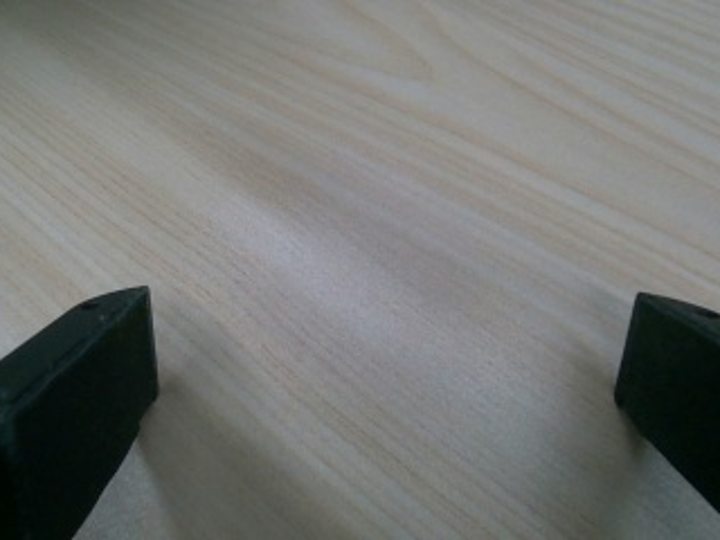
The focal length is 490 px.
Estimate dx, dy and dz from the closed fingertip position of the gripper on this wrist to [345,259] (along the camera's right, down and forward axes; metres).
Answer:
(-0.007, -0.009, 0.001)

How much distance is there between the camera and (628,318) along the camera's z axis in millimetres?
110

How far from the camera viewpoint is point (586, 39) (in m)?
0.152

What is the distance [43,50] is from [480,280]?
0.473 feet

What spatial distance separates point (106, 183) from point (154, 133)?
0.019m

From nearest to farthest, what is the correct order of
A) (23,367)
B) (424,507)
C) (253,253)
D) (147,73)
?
(23,367), (424,507), (253,253), (147,73)

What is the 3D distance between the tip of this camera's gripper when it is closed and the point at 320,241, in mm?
19

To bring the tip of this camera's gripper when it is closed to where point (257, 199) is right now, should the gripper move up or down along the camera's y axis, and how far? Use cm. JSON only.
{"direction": "up", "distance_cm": 2.4}

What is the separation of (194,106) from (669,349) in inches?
4.87

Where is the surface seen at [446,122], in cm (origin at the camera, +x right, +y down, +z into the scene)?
(2.3, -4.0, 13.4)

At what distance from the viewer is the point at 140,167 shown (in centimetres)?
12.4

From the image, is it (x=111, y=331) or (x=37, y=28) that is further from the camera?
(x=37, y=28)

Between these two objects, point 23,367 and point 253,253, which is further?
point 253,253

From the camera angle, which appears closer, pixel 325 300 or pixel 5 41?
pixel 325 300

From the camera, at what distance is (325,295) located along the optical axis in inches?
4.31

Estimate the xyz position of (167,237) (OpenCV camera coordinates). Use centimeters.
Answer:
(-4.6, -0.8, 11.5)

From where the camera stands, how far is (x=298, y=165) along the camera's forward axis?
0.412ft

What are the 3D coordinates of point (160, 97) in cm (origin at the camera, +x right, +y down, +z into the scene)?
(-5.6, -4.9, 13.5)

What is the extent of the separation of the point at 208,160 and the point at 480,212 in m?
0.070

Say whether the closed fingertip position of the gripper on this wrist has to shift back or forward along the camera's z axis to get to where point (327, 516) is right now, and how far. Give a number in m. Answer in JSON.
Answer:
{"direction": "back", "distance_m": 0.023}

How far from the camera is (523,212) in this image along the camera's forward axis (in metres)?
0.122

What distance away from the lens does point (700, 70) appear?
147 mm

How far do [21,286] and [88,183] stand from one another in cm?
3.0

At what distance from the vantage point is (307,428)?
97mm

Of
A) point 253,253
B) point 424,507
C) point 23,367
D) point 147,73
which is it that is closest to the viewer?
point 23,367

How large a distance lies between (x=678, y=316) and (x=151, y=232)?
0.350ft

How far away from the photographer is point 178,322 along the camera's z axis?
0.105m
